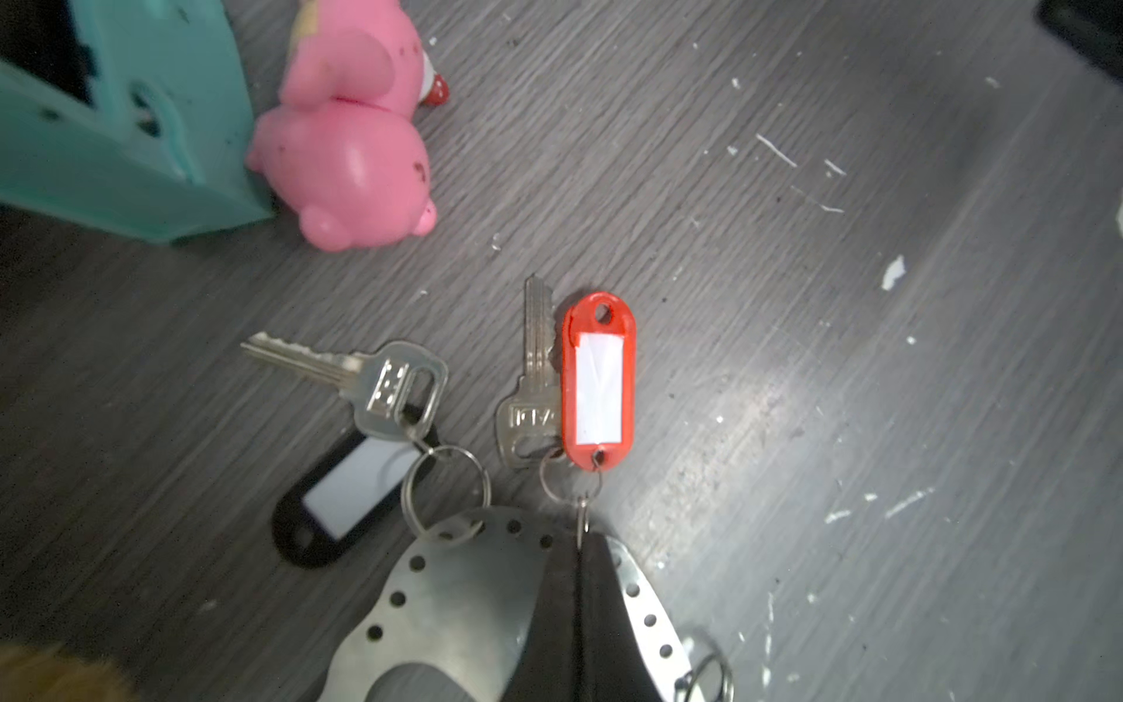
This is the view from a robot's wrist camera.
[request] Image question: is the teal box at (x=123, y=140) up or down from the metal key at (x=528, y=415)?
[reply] Up
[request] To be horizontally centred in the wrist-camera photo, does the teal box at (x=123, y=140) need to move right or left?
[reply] Right
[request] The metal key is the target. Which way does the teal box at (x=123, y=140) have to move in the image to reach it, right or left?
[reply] Right
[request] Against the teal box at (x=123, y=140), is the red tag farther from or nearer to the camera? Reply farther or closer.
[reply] Farther
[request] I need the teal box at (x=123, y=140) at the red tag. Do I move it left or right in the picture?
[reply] Right
